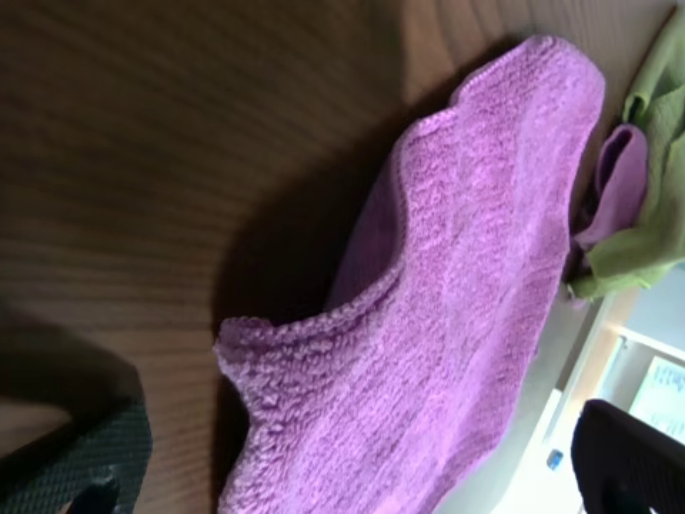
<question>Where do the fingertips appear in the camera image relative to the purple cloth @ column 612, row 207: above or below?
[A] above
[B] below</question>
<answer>[B] below</answer>
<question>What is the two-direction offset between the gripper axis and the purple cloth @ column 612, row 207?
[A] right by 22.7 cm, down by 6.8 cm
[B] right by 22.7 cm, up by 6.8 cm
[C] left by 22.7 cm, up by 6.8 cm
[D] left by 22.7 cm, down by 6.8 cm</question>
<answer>[A] right by 22.7 cm, down by 6.8 cm</answer>
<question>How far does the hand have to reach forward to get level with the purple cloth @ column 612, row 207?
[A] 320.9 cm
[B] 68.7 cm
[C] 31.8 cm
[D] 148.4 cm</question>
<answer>[C] 31.8 cm</answer>
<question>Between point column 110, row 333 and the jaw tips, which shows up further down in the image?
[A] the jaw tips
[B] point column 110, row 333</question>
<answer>[A] the jaw tips</answer>
